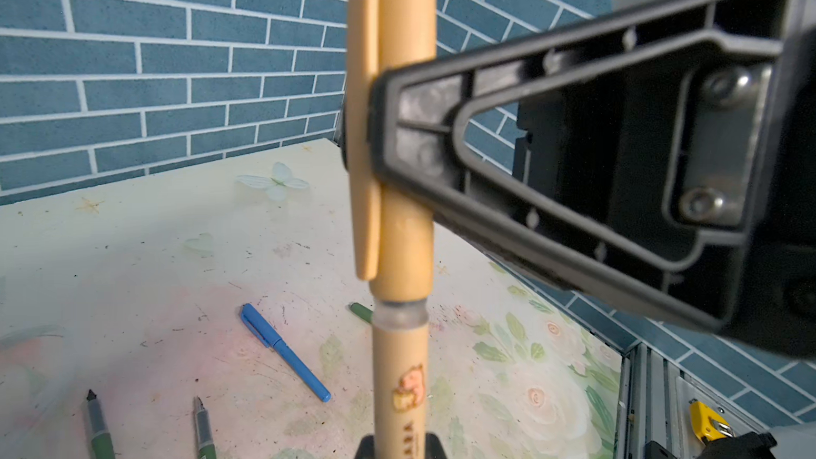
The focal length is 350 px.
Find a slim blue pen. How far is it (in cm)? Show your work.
Position in the image: (261, 328)
Endpoints: (242, 308), (328, 400)
Span in pixels = sqrt((328 - 242)^2 + (400 - 308)^2) = 126 px
Real span: about 13.4 cm
Distance = focal length * real span / span in pixels = 350 * 13.4 / 126 = 37.2 cm
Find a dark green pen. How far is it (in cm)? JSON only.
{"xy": [205, 440], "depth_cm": 29.3}
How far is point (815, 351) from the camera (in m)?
0.069
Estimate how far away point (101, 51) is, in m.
0.386
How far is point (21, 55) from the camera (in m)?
0.340
